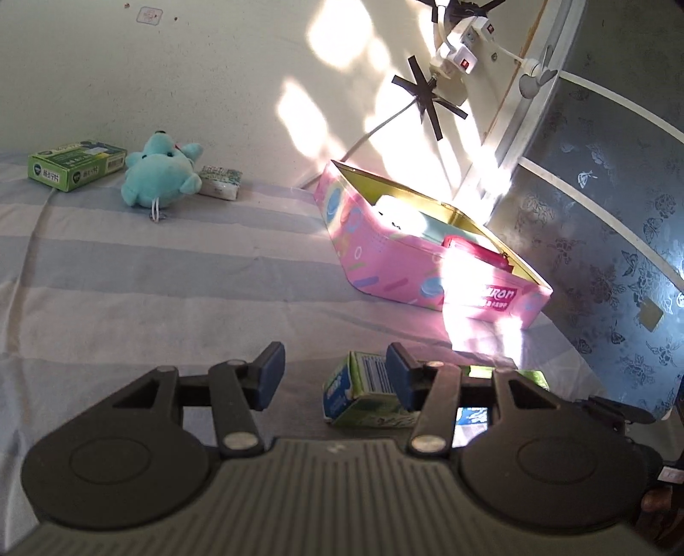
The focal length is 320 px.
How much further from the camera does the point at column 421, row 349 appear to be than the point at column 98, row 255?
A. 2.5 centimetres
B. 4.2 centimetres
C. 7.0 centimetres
C
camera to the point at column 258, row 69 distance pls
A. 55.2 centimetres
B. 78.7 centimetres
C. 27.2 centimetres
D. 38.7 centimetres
D
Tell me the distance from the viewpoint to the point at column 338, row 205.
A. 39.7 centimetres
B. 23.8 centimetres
A
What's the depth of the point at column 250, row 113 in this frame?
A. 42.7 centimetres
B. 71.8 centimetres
A
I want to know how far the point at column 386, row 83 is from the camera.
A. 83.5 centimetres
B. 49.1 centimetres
B
